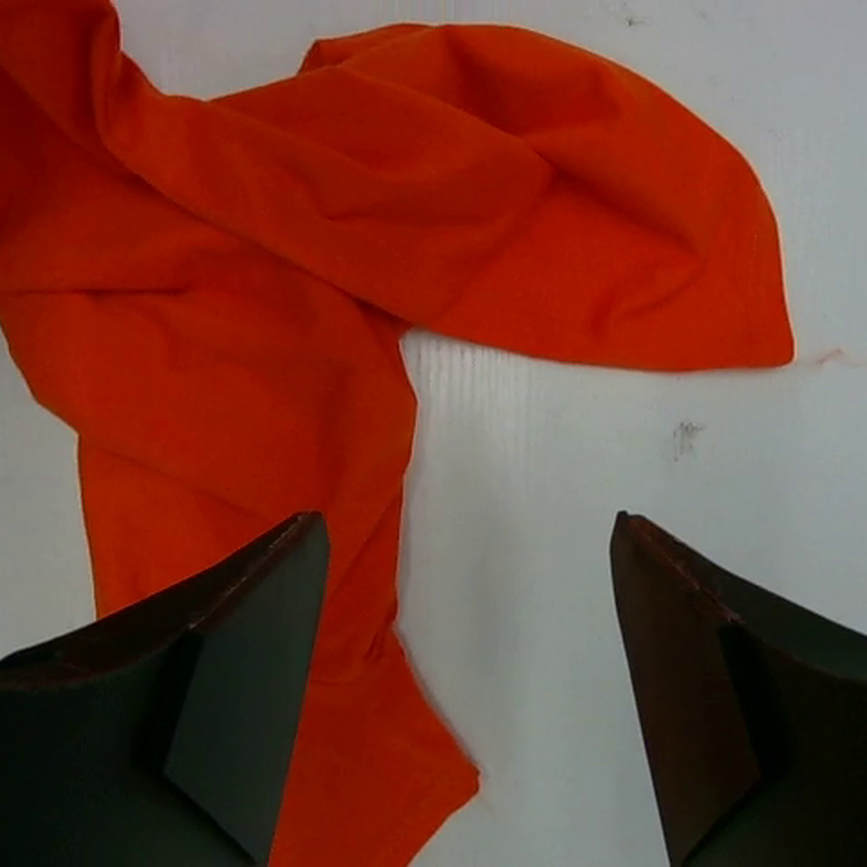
side shift to align with the shirt at pixel 347,217 (millimetres): left by 48
the shirt at pixel 347,217 offset from the gripper tips along pointing direction (millimetres): 166
